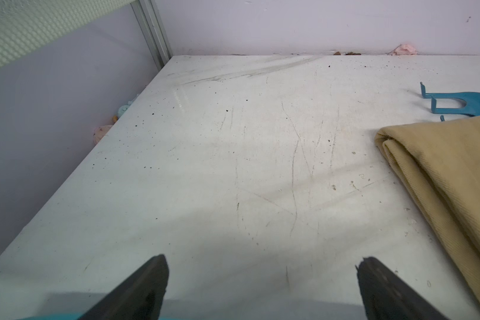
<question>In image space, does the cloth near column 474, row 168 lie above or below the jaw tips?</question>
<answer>above</answer>
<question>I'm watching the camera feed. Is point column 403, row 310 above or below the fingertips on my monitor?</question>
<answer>below</answer>
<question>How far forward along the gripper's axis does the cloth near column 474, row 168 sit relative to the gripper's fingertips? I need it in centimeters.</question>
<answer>8.8</answer>
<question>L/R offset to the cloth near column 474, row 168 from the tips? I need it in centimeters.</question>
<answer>18.1 to the right</answer>
